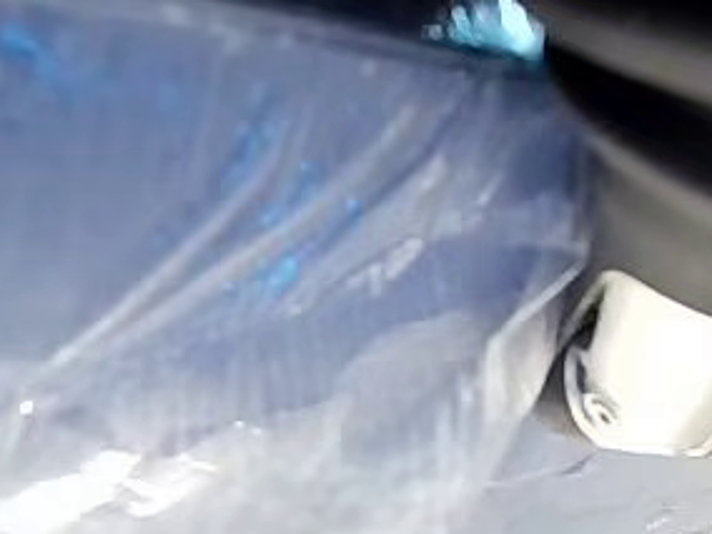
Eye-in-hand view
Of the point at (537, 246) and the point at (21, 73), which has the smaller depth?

The point at (21, 73).

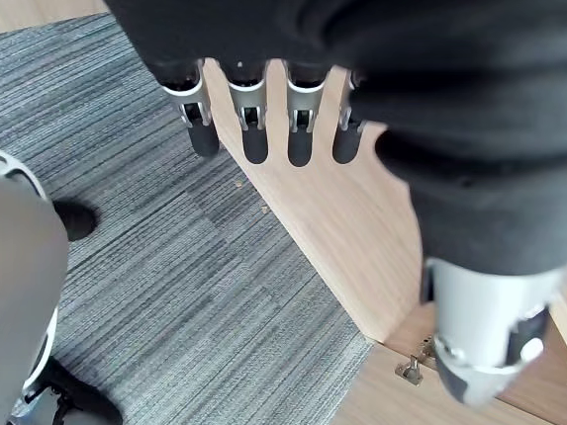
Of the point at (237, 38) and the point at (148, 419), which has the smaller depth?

The point at (237, 38).

